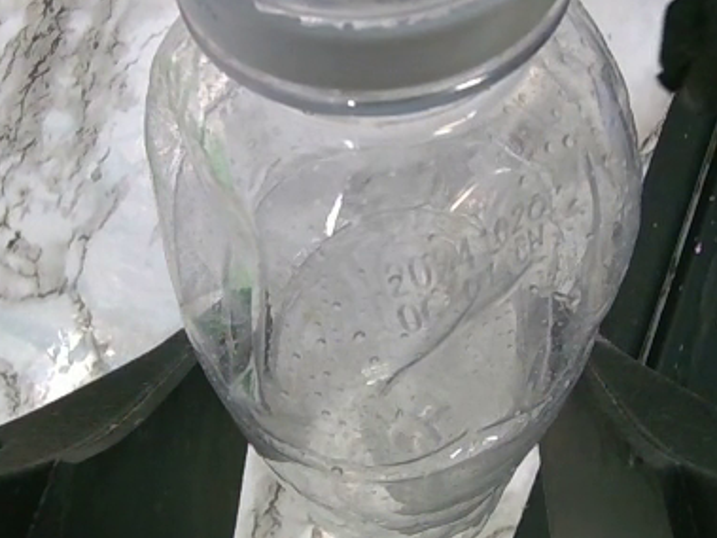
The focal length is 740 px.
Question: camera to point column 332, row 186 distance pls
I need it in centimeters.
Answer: 7.3cm

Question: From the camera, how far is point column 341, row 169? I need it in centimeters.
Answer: 7.2cm

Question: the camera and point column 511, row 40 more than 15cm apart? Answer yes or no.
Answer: No

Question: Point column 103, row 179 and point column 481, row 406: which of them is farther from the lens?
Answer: Point column 103, row 179

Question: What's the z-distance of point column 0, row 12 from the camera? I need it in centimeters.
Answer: 28.7cm

